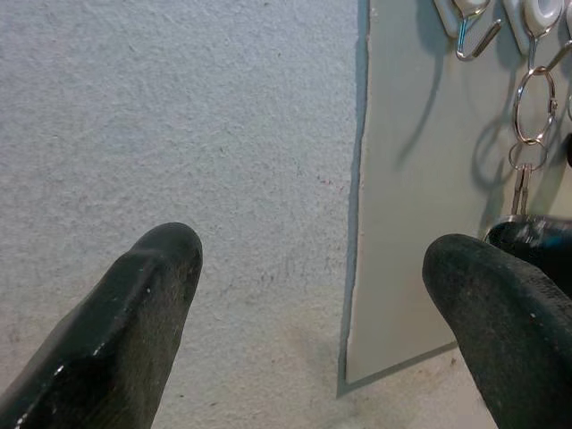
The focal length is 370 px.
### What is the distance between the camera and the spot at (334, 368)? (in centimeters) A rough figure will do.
22 cm.

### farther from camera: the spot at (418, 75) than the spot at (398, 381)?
No.

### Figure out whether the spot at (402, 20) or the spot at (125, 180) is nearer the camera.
The spot at (125, 180).

